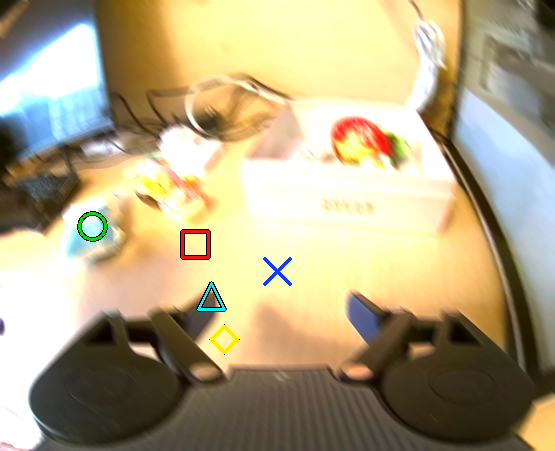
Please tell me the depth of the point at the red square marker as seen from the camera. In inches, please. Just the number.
10.2
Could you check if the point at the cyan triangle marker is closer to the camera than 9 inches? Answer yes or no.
Yes.
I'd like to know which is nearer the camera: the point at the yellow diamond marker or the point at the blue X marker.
point at the yellow diamond marker
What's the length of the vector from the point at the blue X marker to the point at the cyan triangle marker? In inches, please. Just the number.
4.5
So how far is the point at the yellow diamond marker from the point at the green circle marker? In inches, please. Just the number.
7.9
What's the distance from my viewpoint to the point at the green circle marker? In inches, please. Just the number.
9.2
